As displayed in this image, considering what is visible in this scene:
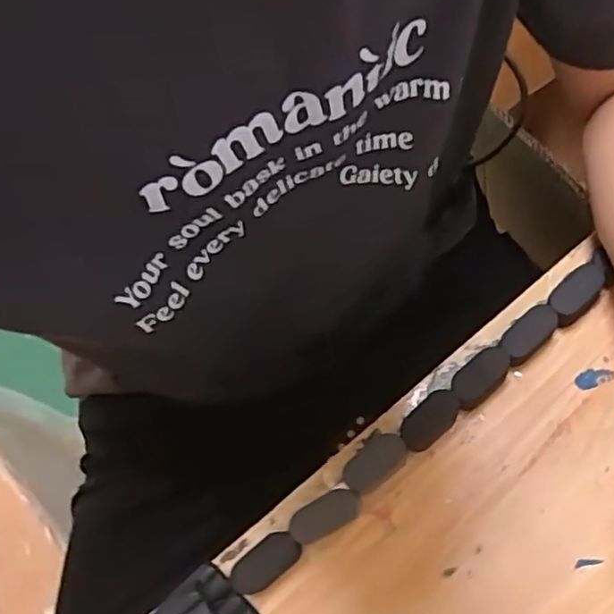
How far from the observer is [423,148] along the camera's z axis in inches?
12.21

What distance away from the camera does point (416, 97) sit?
294 millimetres

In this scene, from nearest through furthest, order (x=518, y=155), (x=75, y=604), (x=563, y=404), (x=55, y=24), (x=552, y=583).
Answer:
(x=55, y=24), (x=552, y=583), (x=563, y=404), (x=75, y=604), (x=518, y=155)

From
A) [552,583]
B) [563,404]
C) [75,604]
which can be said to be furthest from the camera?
[75,604]

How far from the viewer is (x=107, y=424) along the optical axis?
1.589 ft

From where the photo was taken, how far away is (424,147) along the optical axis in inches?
12.20

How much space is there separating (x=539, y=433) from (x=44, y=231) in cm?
24.3

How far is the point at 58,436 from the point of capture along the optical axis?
34.01 inches

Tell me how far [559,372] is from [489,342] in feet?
0.14

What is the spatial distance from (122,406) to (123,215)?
0.25 metres

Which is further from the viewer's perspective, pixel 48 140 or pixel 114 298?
pixel 114 298

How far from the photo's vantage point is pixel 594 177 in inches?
12.99

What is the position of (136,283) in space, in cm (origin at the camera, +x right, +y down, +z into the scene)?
(-6.9, -0.6, 28.9)

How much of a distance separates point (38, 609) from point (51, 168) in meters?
0.54

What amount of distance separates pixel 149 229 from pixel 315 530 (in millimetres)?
156

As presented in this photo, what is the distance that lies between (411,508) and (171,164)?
19.3cm

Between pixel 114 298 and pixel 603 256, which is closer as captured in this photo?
pixel 114 298

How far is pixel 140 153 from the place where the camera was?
0.24 meters

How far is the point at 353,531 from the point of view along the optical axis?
306 mm

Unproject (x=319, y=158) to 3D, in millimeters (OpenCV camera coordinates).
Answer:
(9, -63, 293)

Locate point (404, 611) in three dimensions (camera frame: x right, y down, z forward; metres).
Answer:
(0.049, 0.158, 0.283)

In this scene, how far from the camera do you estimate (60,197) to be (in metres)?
0.24

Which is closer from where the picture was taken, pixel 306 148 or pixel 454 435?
pixel 306 148
